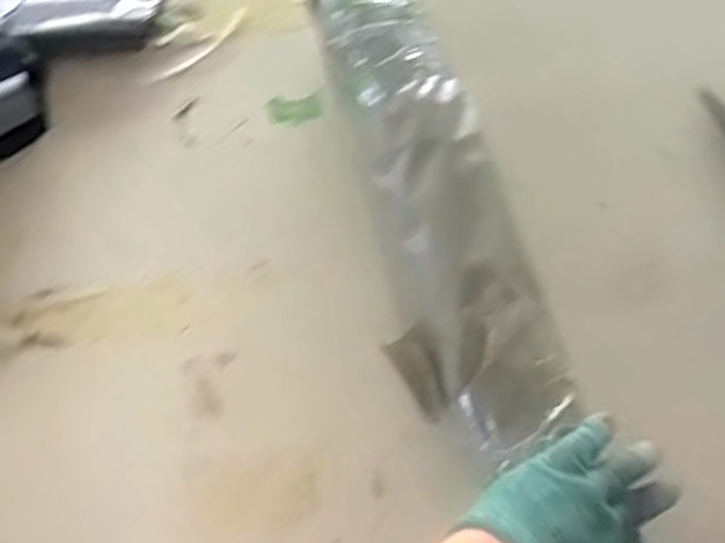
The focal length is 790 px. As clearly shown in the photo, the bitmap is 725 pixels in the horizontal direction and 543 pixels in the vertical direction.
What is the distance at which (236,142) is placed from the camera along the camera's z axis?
0.624 meters

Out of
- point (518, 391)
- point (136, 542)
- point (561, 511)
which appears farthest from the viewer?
point (136, 542)

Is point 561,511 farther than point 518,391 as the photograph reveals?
No

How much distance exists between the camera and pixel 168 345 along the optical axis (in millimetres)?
578

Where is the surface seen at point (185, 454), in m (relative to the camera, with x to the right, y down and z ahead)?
(-0.125, 0.128, 0.562)

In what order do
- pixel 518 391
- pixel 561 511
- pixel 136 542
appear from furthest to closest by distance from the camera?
pixel 136 542 > pixel 518 391 > pixel 561 511

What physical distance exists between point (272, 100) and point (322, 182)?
0.092m

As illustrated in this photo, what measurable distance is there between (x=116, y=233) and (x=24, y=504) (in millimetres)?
202

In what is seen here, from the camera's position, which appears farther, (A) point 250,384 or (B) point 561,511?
(A) point 250,384

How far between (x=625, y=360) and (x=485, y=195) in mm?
164

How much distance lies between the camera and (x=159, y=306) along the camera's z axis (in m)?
0.587

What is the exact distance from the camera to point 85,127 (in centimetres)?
63.2

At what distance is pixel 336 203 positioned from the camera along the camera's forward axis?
59.6cm

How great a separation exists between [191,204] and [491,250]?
0.778 feet

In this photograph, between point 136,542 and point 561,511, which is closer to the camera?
point 561,511

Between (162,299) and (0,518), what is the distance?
0.600 ft

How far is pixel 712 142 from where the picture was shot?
0.629 meters

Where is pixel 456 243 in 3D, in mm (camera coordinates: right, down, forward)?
(62, -19, 525)

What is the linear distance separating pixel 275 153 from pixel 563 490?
0.334 meters

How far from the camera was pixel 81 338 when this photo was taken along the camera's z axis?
1.903ft

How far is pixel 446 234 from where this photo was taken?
52.7 cm

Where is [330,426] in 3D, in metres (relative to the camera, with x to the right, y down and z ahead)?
(-0.023, 0.108, 0.560)

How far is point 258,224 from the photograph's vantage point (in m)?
0.601
